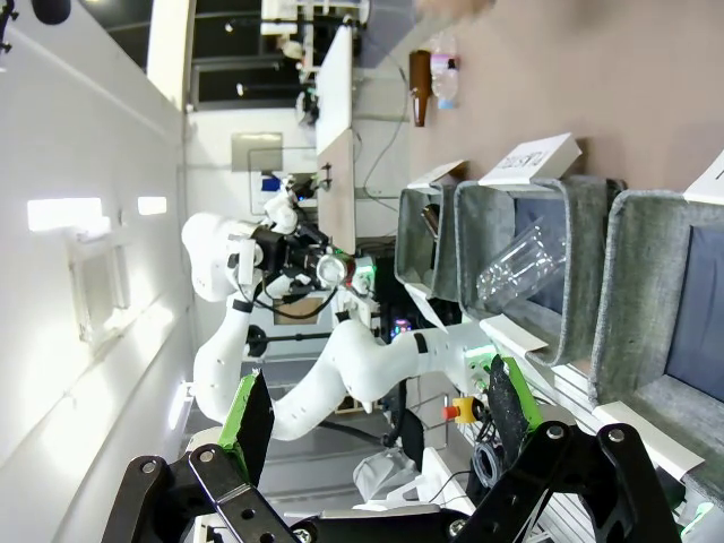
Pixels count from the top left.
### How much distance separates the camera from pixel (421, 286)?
Maybe 85.9 cm.

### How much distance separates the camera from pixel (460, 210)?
Maybe 66.5 cm.

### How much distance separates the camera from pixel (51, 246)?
Maybe 197.9 cm.

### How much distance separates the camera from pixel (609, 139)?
Maybe 42.7 cm.

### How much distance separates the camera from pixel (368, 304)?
Maybe 213.3 cm.

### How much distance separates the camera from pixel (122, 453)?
Maybe 259.7 cm.

